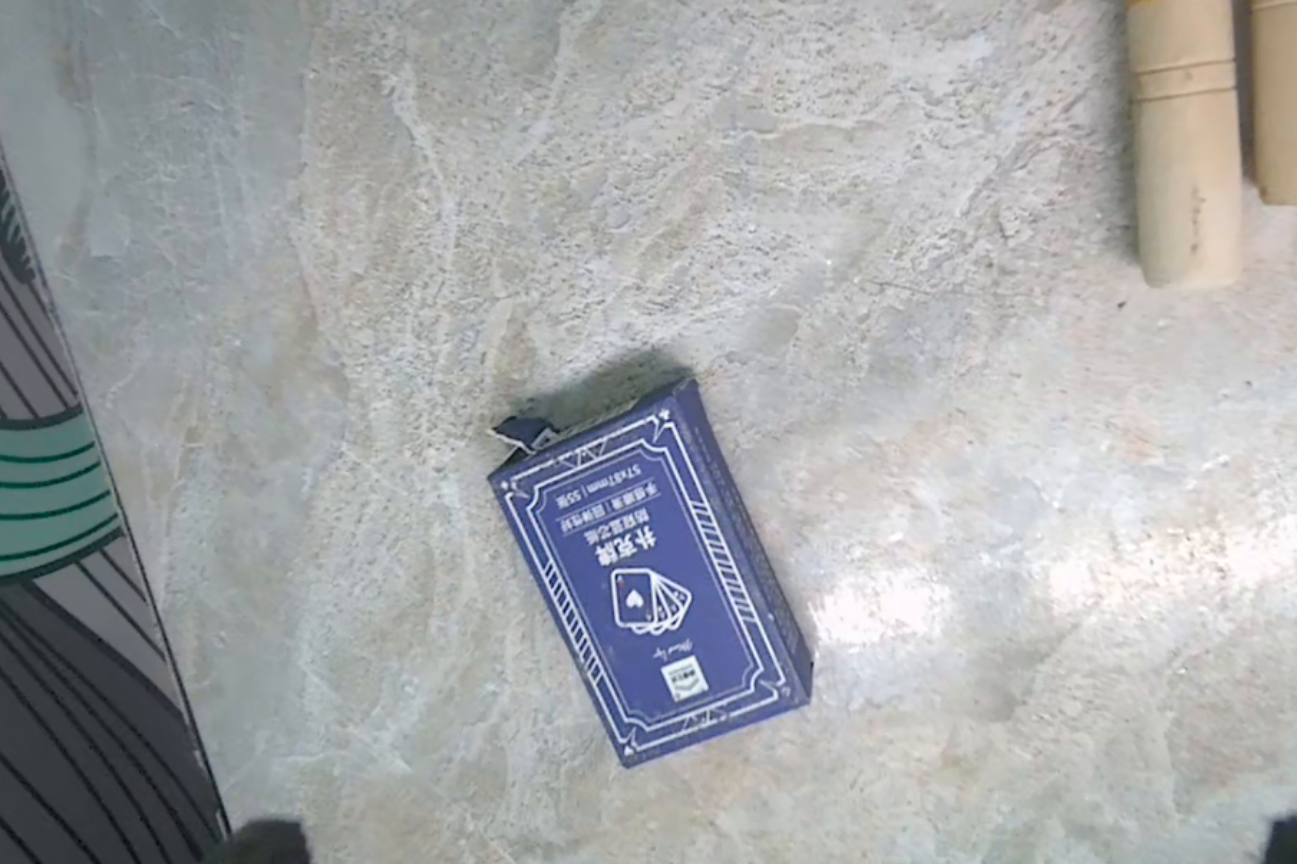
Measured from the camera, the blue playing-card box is 26.5cm away.
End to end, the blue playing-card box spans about 8.9cm.
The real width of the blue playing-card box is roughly 6.2cm.
